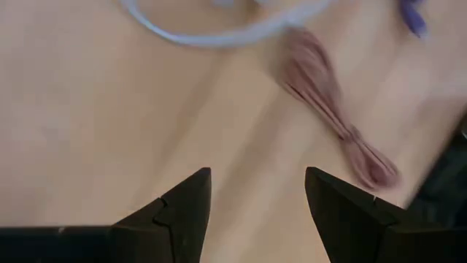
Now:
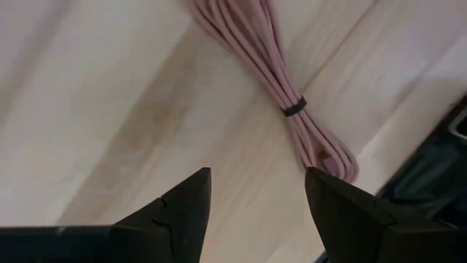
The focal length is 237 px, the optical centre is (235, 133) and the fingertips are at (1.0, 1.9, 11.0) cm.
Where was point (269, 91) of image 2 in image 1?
[332, 127]
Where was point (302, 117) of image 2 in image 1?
[356, 141]
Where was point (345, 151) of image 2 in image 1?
[389, 163]
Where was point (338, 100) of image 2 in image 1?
[379, 125]
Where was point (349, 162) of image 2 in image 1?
[393, 170]
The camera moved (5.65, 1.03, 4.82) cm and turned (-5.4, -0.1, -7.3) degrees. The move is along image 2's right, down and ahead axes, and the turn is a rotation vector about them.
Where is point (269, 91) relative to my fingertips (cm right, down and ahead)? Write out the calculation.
Match in image 1: (332, 127)
Lens distortion: small
Corrected for the turn = (332, 127) rotated by (5.4, 0.1, 7.3) degrees = (334, 117)
Disparity in x = 334 - 269 = 65 px
Pixels from centre = 334 - 235 = 99 px
Depth = (focal length * move right - pixels from centre * move ahead) / disparity = (237 * 5.65 - 99 * 4.82) / 65 = (1339.05 - 477.18) / 65 = 861.87 / 65 = 13.3 cm
Right of the camera = (x - centre x) * depth / focal length = (269 - 235) * 13.3 / 237 = 1.9 cm
Down from the camera = (y - centre y) * depth / focal length = (91 - 133) * 13.3 / 237 = -2.4 cm
Offset = (right, down, depth) - fingertips = (1.9, -2.4, 13.3) - (1.0, 1.9, 11.0) = (0.9, -4.3, 2.3) cm
Is that point where the fingertips would close? no
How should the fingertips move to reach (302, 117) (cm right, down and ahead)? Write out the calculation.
Match in image 1: (356, 141)
Lens distortion: small
Corrected for the turn = (356, 141) rotated by (5.4, 0.1, 7.3) degrees = (356, 134)
Disparity in x = 356 - 302 = 54 px
Pixels from centre = 356 - 235 = 121 px
Depth = (focal length * move right - pixels from centre * move ahead) / disparity = (237 * 5.65 - 121 * 4.82) / 54 = (1339.05 - 583.22) / 54 = 755.83 / 54 = 14.0 cm
Right of the camera = (x - centre x) * depth / focal length = (302 - 235) * 14.0 / 237 = 4.0 cm
Down from the camera = (y - centre y) * depth / focal length = (117 - 133) * 14.0 / 237 = -0.9 cm
Offset = (right, down, depth) - fingertips = (4.0, -0.9, 14.0) - (1.0, 1.9, 11.0) = (3.0, -2.8, 3.0) cm
Is that point where the fingertips would close? no
